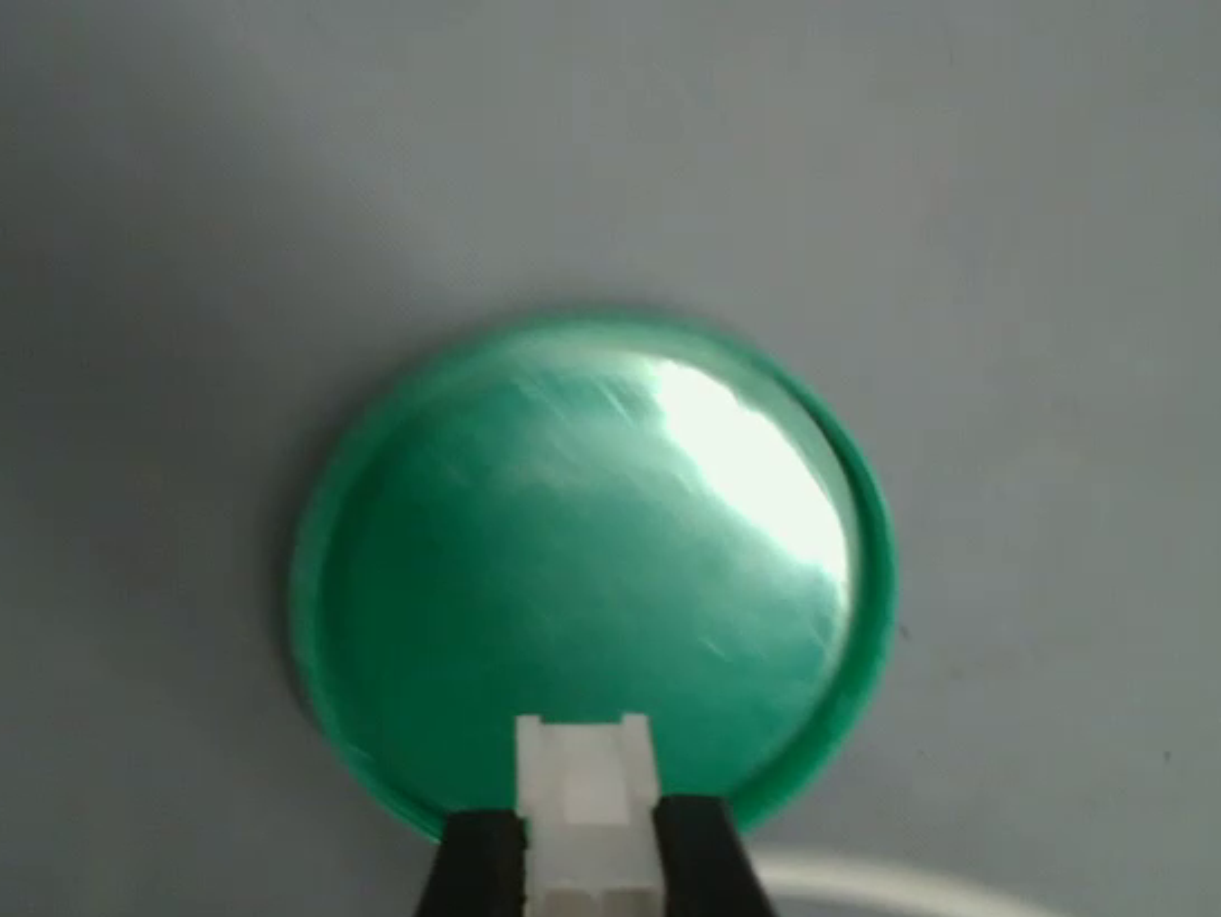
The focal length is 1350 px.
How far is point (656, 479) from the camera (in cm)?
19.2
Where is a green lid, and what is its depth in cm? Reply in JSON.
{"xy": [595, 520], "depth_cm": 19.4}
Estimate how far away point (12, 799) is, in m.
0.208
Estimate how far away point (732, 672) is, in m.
0.201
